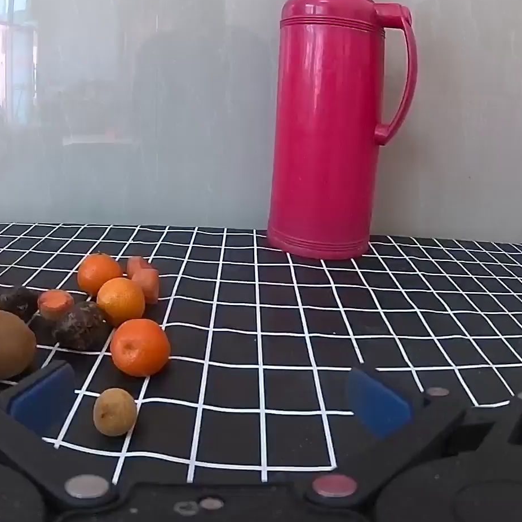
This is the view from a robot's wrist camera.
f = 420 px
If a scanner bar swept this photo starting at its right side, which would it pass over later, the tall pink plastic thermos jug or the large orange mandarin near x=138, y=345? The large orange mandarin.
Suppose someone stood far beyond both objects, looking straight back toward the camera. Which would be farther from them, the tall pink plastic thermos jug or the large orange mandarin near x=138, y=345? The large orange mandarin.
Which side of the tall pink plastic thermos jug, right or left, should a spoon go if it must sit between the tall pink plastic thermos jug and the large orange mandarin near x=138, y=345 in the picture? Left.
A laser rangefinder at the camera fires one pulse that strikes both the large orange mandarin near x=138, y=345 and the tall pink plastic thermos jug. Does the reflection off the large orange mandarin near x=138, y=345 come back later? No.
